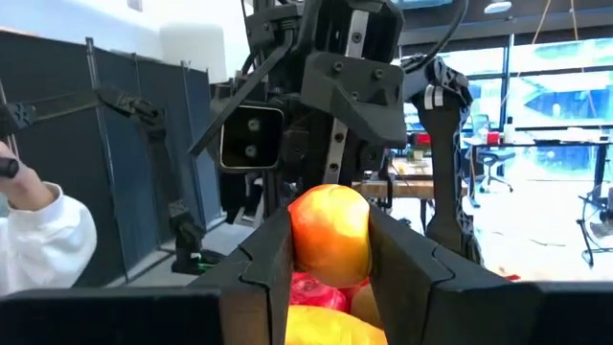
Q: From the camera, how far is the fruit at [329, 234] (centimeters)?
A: The depth is 7.9 cm.
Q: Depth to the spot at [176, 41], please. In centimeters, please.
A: The camera is 320.0 cm from the spot at [176, 41].
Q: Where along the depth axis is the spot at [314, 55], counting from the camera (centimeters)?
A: I'd say 16.8 cm.
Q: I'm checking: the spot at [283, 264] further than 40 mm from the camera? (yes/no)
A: Yes
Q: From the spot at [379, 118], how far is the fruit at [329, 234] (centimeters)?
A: Roughly 8.0 cm.
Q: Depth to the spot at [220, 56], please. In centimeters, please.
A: I'd estimate 333.8 cm.
